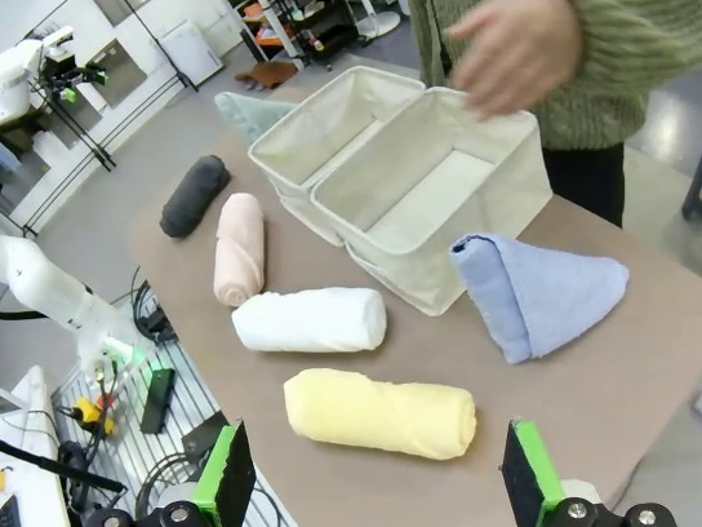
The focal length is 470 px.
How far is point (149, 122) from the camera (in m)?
3.83
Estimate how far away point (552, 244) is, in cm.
62.5
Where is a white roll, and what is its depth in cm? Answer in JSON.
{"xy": [311, 319], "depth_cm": 62.7}
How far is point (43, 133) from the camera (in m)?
3.37
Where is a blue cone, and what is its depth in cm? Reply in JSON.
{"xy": [541, 292], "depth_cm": 48.1}
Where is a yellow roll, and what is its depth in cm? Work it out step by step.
Position in the image: (380, 413)
Opposite edges: (374, 448), (384, 382)
Span in the image = √((384 − 374)² + (448 − 382)²) = 67 px
Physical span ≈ 7.9 cm
Distance from the camera = focal length × physical span ÷ span in the image = 470 × 7.9 ÷ 67 = 55.4 cm
